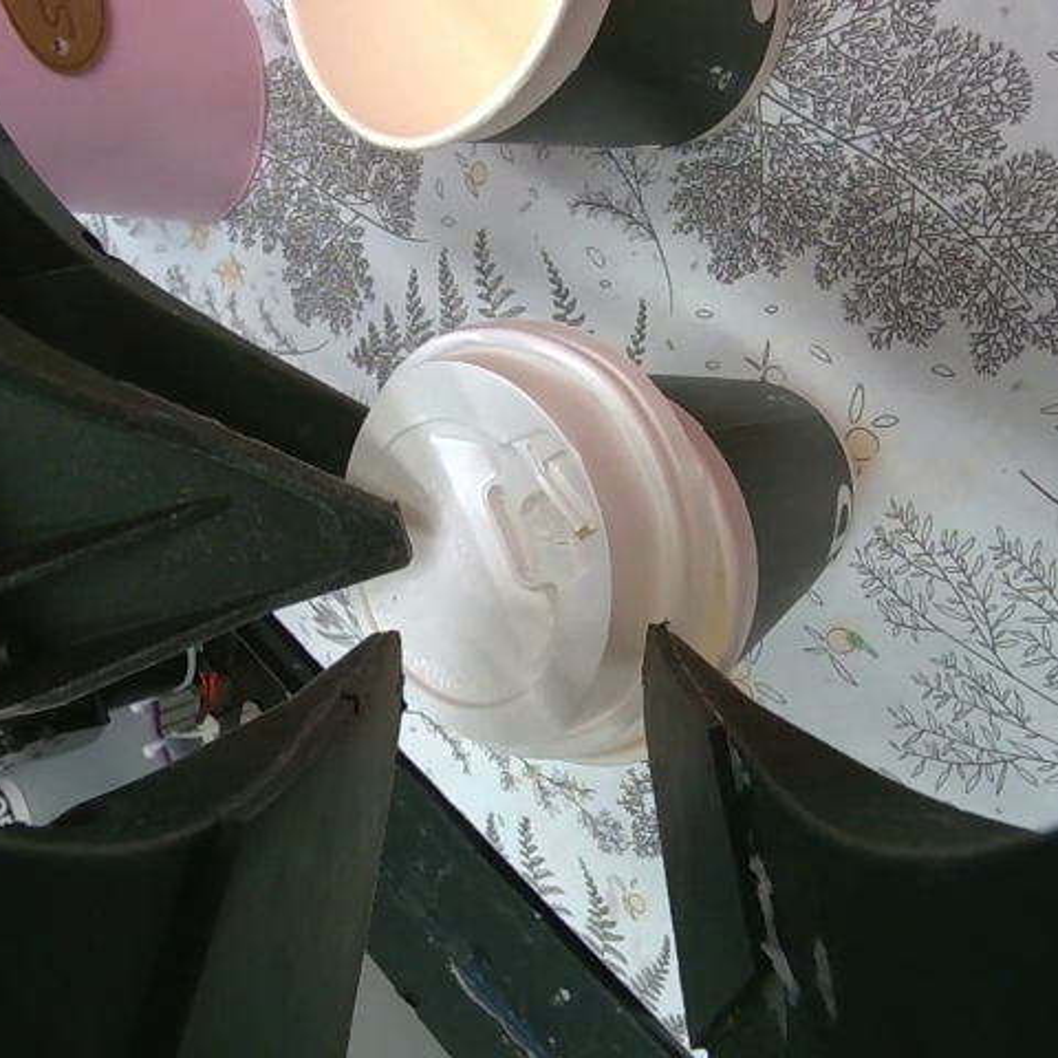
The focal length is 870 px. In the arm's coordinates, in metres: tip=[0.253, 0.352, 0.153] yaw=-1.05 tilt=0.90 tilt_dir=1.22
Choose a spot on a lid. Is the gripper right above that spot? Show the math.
Lid: pixel (497, 607)
Where the gripper would land: (559, 634)
Error right in the picture ≈ -0.015 m
Error up in the picture ≈ 0.002 m
Picture right, in the arm's axes = (cos(yaw), sin(yaw)) = (cos(-1.05), sin(-1.05)) = (0.498, -0.867)
Picture up, in the arm's axes = (-sin(yaw), cos(yaw)) = (0.867, 0.498)
Move = error right × picture right + error up × picture up = -0.015 × (0.498, -0.867) + 0.002 × (0.867, 0.498) = (-0.006, 0.014) m
New position = tip + move = (0.253, 0.352) + (-0.006, 0.014) = (0.247, 0.366) m
Length of the move = √((-0.006)² + 0.014²) = 0.015 m
Lined up (within 0.02 m)? 0.015 < 0.02, so yes
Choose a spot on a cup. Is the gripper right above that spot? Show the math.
Cup: pixel (419, 76)
Where the gripper would land: (559, 634)
Error right in the picture ≈ -0.070 m
Error up in the picture ≈ 0.113 m
Picture right, in the arm's axes = (cos(yaw), sin(yaw)) = (cos(-1.05), sin(-1.05)) = (0.498, -0.867)
Picture up, in the arm's axes = (-sin(yaw), cos(yaw)) = (0.867, 0.498)
Move = error right × picture right + error up × picture up = -0.070 × (0.498, -0.867) + 0.113 × (0.867, 0.498) = (0.063, 0.117) m
New position = tip + move = (0.253, 0.352) + (0.063, 0.117) = (0.316, 0.469) m
Length of the move = √(0.063² + 0.117²) = 0.133 m
Lined up (within 0.02 m)? 0.133 ≥ 0.02, so no
